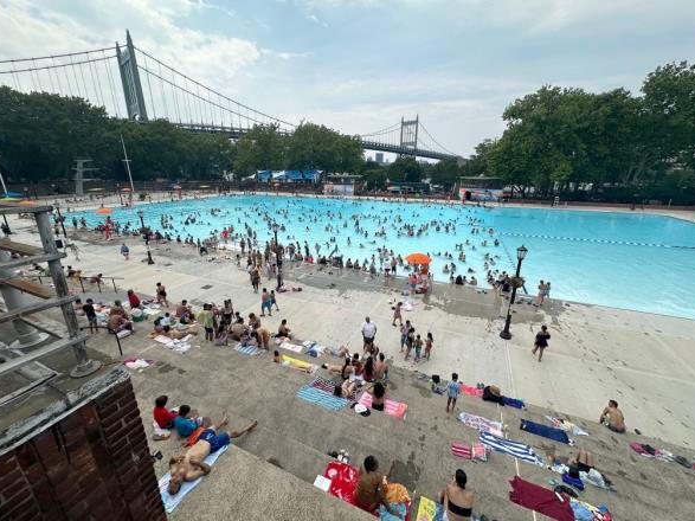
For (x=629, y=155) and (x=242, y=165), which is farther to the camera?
(x=242, y=165)

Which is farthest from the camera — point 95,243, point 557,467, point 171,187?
point 171,187

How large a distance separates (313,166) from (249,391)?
238 feet

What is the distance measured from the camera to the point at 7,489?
6.52 ft

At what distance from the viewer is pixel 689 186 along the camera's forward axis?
161 ft

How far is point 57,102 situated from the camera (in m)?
53.4

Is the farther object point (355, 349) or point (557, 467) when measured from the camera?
point (355, 349)

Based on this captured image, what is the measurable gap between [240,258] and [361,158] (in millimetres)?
63120

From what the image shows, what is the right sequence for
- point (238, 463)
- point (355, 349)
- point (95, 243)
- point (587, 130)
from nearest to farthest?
point (238, 463)
point (355, 349)
point (95, 243)
point (587, 130)

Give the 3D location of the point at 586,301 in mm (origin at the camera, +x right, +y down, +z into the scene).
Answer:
(15624, 2666, 20699)

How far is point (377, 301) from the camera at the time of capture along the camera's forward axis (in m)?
16.3

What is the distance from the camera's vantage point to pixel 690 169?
162 feet

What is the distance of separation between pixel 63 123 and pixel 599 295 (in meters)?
75.8

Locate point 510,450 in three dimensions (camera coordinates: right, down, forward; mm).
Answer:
(3523, 4102, 6831)

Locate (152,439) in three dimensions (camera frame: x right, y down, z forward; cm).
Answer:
(-357, 327, 575)

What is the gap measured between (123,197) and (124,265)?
1831 inches

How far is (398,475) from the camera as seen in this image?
5.77m

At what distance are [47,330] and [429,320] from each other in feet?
44.1

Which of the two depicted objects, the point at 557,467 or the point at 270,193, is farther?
the point at 270,193

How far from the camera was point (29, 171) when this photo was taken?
54.3 m

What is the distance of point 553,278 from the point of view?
80.7 feet

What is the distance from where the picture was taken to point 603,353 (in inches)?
472

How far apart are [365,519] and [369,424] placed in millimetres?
3130
